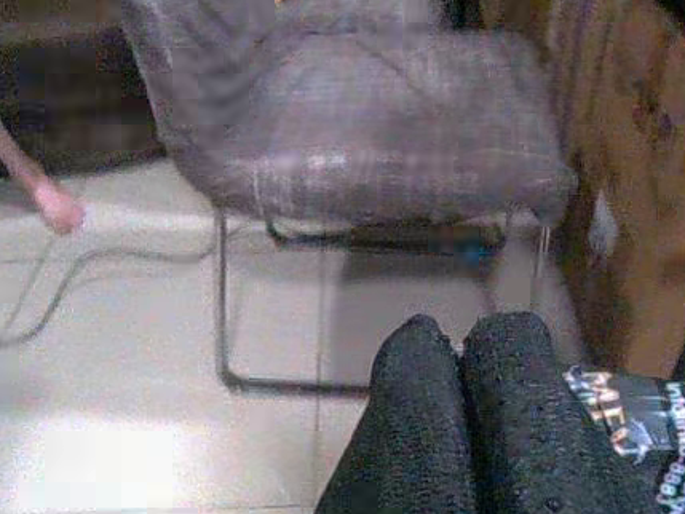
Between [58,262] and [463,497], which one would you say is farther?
[58,262]

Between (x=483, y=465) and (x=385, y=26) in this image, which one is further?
(x=385, y=26)

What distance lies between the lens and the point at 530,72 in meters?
0.897

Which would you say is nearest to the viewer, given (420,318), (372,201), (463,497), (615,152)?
(463,497)

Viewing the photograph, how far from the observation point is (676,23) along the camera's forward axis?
2.431ft

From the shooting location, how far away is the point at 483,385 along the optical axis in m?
0.078

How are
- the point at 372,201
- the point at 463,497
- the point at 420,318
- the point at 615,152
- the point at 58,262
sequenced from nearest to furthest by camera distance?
the point at 463,497
the point at 420,318
the point at 372,201
the point at 615,152
the point at 58,262

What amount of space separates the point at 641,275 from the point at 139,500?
0.752 metres

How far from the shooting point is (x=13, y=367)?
3.616ft

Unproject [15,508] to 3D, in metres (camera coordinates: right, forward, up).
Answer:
(-0.448, 0.917, -0.347)

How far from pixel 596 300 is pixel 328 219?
495mm

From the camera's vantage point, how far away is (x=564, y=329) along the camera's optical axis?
1.100m

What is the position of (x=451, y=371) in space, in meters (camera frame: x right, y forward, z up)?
(0.014, 0.082, -0.015)

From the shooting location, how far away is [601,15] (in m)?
1.003

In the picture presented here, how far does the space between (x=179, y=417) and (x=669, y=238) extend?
2.431 ft

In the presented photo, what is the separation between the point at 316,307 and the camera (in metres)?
1.172

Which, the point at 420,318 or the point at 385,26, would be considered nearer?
the point at 420,318

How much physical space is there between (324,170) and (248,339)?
0.456m

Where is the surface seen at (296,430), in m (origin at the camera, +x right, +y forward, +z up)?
(-0.069, 0.978, -0.262)

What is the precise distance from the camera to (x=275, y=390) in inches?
40.71

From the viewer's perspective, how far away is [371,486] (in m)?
0.064

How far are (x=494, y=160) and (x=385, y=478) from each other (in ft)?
2.359
